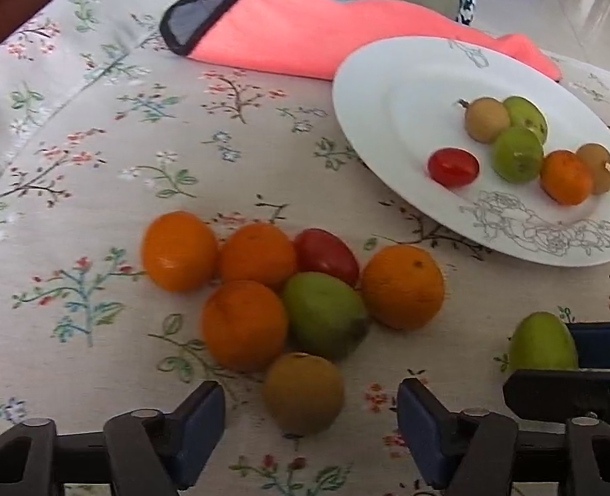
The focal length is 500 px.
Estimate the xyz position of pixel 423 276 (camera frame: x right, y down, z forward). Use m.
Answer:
(0.045, 0.011, 0.185)

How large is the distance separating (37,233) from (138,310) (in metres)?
0.07

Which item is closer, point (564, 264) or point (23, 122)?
point (564, 264)

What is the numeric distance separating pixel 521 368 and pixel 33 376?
7.04 inches

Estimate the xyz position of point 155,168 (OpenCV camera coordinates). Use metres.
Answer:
(-0.074, -0.040, 0.237)

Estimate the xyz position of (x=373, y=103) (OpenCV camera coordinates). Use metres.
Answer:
(0.039, -0.083, 0.276)

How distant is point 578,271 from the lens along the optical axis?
228mm

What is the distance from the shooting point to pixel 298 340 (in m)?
0.18

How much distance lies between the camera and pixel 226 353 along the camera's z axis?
166mm

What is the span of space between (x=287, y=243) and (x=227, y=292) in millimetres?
34

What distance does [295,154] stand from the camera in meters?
0.26

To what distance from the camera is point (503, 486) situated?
0.226 ft

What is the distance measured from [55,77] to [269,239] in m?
0.19

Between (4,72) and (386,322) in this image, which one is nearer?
(386,322)

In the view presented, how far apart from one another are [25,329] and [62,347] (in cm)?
2.0

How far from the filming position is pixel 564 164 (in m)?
0.24

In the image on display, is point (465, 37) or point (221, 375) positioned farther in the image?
point (465, 37)

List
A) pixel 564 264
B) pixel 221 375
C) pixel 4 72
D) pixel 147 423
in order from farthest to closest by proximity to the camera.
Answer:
pixel 4 72, pixel 564 264, pixel 221 375, pixel 147 423

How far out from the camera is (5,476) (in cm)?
7.2

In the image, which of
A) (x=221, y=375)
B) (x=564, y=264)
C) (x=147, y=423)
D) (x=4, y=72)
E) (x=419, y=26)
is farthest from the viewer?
(x=419, y=26)

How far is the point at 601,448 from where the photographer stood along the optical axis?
0.253 feet

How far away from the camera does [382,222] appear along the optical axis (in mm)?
232

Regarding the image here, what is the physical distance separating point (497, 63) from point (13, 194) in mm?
328
